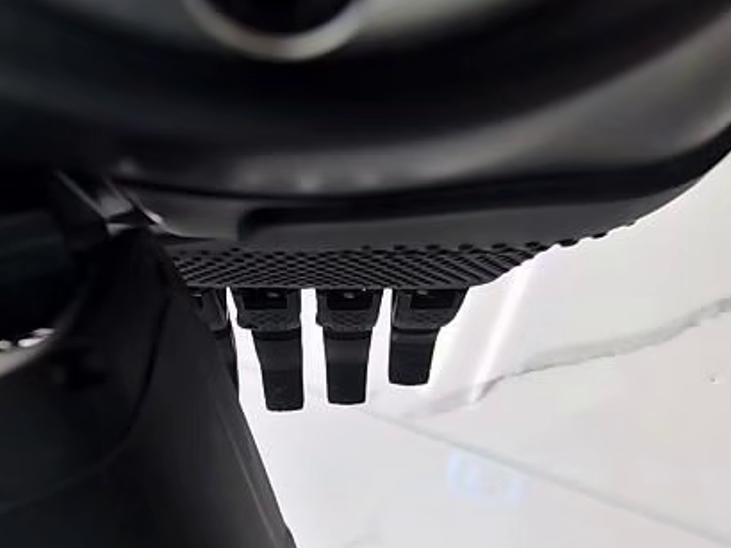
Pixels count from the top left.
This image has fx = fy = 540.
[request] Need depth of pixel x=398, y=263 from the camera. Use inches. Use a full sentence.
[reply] Pixel x=398, y=263 appears at a camera distance of 3.4 in.
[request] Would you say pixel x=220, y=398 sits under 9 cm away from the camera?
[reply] Yep
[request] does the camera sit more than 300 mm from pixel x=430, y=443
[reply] Yep
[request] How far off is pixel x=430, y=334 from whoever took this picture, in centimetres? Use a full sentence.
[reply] Pixel x=430, y=334 lies at roughly 15.0 cm from the camera.
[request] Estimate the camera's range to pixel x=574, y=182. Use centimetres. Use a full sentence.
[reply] From the lens, pixel x=574, y=182 is about 6.8 cm away.
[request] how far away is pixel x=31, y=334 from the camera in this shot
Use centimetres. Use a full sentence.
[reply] In camera coordinates, pixel x=31, y=334 has a depth of 4.6 cm.
